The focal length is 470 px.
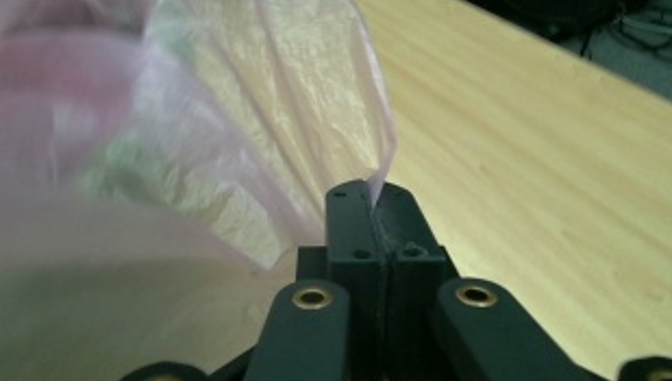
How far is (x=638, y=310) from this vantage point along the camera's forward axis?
0.274 meters

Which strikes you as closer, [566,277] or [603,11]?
[566,277]

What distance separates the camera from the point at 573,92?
1.370ft

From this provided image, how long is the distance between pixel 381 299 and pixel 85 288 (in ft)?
0.828

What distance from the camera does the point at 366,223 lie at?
93 mm

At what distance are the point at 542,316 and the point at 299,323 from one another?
0.249 meters

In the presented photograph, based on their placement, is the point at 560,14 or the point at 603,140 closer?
the point at 603,140

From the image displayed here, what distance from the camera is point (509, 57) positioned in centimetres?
46.0

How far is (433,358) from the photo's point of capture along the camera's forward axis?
7.6 cm

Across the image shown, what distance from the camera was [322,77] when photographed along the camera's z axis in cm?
16.9

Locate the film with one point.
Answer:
(377,170)

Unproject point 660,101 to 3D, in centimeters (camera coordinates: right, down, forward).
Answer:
(27.5, -7.6, 40.4)

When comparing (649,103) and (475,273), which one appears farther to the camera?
(649,103)

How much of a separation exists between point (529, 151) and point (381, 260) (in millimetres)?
326

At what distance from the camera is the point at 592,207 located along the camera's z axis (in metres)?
0.328

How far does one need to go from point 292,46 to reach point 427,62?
0.317m

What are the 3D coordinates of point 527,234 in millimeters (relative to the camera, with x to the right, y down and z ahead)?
(126, 29, 315)

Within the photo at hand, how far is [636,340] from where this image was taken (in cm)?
26.2
